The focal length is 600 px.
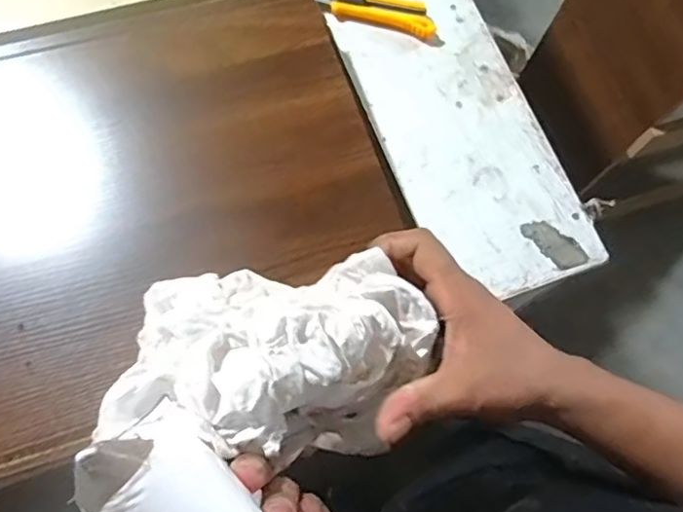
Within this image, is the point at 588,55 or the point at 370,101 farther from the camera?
the point at 588,55

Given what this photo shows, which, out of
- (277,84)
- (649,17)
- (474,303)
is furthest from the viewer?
(649,17)

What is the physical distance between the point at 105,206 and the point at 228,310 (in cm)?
26.4

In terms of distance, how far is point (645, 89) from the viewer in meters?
0.99

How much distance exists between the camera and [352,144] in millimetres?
548

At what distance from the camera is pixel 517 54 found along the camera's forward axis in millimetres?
1533

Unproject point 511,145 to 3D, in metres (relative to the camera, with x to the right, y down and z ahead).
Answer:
(0.184, -0.120, 0.648)

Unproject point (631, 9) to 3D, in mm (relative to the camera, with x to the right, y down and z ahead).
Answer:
(464, -395, 954)

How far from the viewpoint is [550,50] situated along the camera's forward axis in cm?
116.1

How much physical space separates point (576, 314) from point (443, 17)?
0.94 m

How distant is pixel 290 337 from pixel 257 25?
406mm

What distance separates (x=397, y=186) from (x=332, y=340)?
359 mm

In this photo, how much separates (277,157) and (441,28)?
295 mm

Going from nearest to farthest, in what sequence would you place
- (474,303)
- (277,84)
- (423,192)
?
(474,303), (277,84), (423,192)

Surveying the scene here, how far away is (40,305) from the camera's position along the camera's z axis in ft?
1.61

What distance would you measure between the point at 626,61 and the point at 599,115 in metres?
0.12

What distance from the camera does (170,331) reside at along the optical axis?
0.29m

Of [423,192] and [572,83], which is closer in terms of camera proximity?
[423,192]

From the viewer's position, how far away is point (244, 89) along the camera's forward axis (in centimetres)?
55.5

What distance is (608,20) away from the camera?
1.01 meters

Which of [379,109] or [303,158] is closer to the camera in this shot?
[303,158]

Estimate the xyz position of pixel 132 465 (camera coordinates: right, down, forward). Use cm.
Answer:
(-7.5, 7.6, 21.5)

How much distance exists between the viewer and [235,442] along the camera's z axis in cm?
28.2
